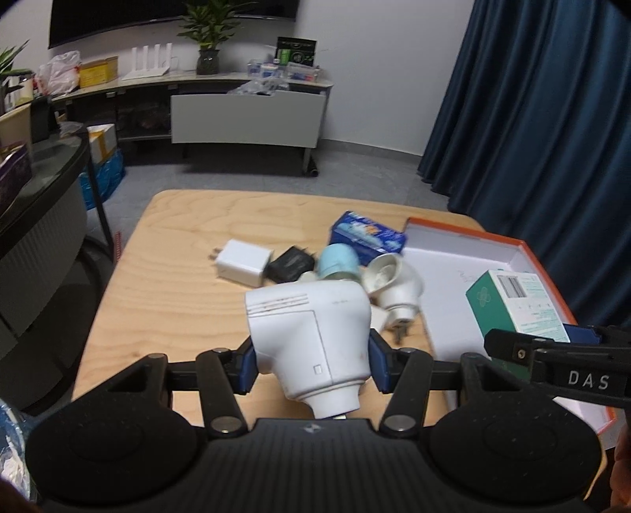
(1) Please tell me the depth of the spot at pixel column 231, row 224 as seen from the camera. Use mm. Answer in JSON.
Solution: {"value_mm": 367}
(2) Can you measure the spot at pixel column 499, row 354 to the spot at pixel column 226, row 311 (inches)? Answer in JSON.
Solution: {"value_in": 9.0}
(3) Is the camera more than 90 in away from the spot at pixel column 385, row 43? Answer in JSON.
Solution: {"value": false}
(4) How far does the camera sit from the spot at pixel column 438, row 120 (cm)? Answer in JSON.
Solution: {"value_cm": 138.7}
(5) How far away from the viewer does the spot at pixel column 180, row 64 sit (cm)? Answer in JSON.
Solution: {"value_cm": 107.7}
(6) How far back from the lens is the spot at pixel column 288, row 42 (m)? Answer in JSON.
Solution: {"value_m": 1.077}
